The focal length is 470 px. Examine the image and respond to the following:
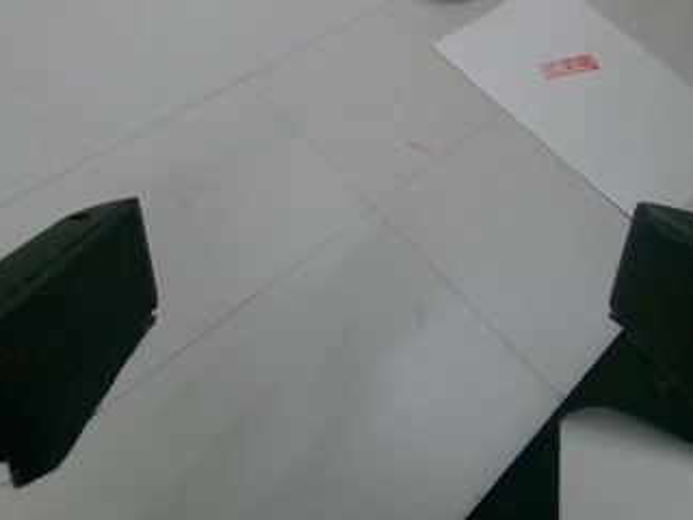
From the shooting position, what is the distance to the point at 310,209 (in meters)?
0.201

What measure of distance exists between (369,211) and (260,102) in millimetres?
75

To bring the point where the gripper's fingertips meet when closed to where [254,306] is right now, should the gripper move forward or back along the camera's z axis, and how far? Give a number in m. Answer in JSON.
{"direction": "forward", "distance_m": 0.072}

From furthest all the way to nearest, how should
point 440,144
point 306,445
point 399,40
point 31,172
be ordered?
point 399,40, point 440,144, point 31,172, point 306,445

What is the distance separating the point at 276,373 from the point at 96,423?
6.1cm

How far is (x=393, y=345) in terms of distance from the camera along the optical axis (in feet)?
0.588

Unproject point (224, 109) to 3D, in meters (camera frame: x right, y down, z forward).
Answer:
(-0.056, -0.070, 0.217)

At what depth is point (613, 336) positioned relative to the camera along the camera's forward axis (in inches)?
7.57

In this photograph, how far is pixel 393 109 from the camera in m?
0.230

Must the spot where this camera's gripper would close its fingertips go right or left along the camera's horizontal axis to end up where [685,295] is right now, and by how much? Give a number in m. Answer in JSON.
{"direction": "right", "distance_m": 0.047}

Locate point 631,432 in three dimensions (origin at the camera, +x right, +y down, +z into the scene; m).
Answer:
(0.122, 0.074, 0.199)

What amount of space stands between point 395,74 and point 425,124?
34mm

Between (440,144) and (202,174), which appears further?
(440,144)

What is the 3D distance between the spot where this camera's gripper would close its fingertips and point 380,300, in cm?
8.2

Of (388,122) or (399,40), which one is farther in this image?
(399,40)

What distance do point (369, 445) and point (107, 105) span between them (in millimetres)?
183

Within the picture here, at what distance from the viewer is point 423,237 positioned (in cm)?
20.1

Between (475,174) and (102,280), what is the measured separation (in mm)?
180

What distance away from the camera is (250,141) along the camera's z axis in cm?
21.1

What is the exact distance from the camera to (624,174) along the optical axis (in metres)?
0.230

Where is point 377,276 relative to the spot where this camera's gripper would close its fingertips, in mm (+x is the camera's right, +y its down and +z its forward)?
(7, 11, 83)

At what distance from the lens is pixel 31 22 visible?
22.6 centimetres

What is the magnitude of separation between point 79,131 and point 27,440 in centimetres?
17.8

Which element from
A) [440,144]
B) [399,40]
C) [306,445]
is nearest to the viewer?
[306,445]

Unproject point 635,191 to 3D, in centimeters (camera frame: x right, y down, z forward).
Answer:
(14.1, -3.3, 22.6)

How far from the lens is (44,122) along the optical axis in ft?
0.666

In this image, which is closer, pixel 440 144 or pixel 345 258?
pixel 345 258
